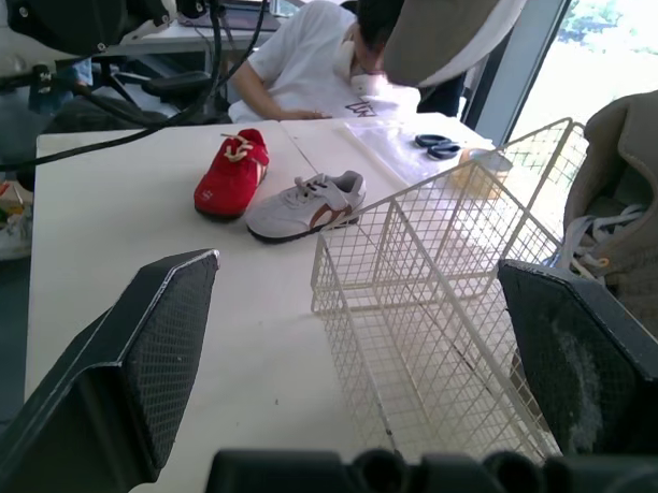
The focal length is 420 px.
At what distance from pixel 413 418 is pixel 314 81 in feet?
2.878

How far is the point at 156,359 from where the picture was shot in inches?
2.66

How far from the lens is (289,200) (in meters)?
0.503

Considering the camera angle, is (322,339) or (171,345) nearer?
(171,345)

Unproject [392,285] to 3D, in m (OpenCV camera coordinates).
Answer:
(0.068, 0.041, 0.451)

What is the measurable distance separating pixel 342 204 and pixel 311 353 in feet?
0.638

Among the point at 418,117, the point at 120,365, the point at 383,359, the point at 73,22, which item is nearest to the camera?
the point at 120,365

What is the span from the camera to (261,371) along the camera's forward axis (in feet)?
1.203

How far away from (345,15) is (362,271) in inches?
30.78

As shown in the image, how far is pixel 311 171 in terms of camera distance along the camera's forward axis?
62.9 centimetres

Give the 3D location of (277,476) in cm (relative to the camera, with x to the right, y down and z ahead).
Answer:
(-0.6, 2.7, 4.8)

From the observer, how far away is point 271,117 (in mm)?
1030

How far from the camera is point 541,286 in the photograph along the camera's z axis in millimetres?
82

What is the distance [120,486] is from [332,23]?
109.5 centimetres

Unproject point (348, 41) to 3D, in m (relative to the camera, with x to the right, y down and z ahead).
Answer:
(0.044, -0.465, 0.944)

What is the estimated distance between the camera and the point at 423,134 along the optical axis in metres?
0.788

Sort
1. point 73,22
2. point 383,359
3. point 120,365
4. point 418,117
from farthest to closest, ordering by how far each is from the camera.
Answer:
1. point 418,117
2. point 383,359
3. point 73,22
4. point 120,365

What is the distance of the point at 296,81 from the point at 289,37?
0.117 m

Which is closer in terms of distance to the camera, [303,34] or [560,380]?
[560,380]

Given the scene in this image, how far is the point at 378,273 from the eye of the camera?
1.510 ft

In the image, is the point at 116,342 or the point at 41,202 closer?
the point at 116,342

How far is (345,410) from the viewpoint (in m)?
0.344

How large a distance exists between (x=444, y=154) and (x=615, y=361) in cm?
70.3
